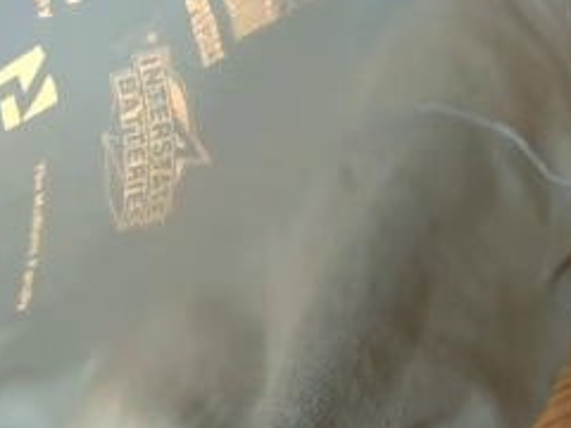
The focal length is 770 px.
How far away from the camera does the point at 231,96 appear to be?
39.1 centimetres

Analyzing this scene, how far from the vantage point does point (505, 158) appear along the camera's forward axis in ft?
1.029

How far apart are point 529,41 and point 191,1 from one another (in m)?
0.169

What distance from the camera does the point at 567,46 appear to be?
324 mm

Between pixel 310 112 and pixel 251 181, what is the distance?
0.149 ft

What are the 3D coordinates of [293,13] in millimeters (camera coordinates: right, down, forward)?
(4, -96, 375)

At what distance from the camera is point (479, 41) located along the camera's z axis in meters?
0.325

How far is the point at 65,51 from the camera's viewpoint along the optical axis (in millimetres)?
428

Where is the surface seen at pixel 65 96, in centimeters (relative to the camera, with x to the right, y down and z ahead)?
(-12.3, -6.6, 43.1)

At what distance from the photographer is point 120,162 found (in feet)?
1.380

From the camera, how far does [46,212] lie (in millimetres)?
442

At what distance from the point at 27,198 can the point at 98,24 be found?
0.109 m

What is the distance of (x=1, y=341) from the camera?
1.468ft

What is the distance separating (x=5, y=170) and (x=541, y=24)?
11.92 inches

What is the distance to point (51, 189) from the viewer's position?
1.443 ft

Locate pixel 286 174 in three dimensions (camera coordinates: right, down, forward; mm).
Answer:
(0, -19, 374)

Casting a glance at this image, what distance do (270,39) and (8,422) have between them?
26.8cm

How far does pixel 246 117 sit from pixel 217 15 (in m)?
0.054
